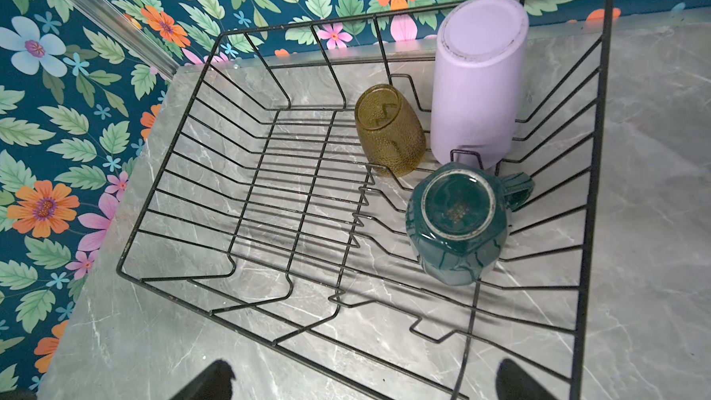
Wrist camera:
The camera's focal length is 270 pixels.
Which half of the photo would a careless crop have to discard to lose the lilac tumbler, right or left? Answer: right
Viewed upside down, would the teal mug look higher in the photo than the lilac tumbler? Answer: yes
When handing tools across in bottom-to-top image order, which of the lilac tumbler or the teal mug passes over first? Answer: the teal mug
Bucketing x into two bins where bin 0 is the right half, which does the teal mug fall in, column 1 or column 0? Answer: column 0
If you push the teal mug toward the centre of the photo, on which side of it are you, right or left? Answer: right
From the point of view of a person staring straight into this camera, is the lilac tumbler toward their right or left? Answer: left
